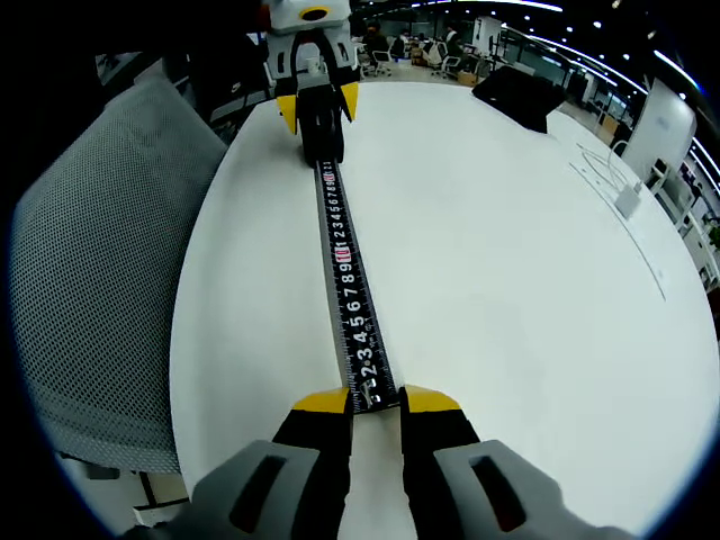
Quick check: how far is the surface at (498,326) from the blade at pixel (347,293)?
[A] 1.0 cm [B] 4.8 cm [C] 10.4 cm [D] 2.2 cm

[C]

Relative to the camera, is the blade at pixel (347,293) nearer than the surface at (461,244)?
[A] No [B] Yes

[B]

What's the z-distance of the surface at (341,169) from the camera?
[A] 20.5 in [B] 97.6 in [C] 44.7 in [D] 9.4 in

[D]

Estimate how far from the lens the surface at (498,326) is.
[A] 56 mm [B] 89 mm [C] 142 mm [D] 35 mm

[C]

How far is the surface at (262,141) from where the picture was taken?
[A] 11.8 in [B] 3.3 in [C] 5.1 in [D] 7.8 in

[A]

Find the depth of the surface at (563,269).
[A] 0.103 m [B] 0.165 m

[B]

